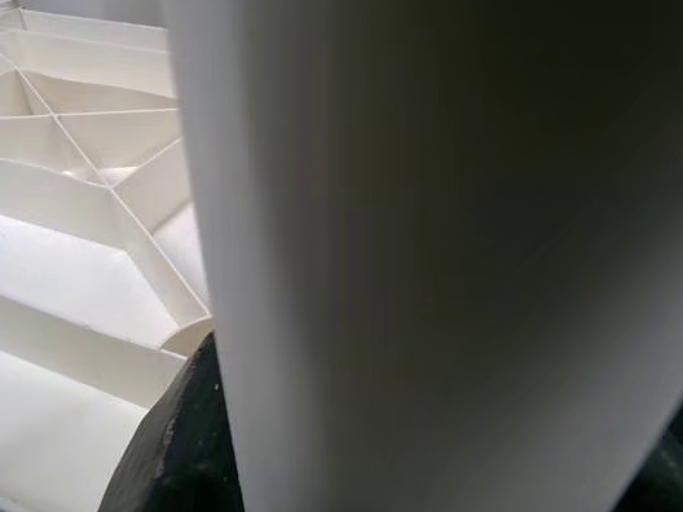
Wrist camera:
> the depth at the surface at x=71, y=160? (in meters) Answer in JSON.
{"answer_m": 0.278}
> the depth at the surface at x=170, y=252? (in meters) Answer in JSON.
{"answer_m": 0.224}
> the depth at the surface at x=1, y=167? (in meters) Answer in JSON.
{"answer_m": 0.229}
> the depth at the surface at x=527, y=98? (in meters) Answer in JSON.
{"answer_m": 0.041}
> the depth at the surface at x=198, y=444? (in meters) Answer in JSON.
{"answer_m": 0.060}
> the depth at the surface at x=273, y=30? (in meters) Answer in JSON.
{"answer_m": 0.047}
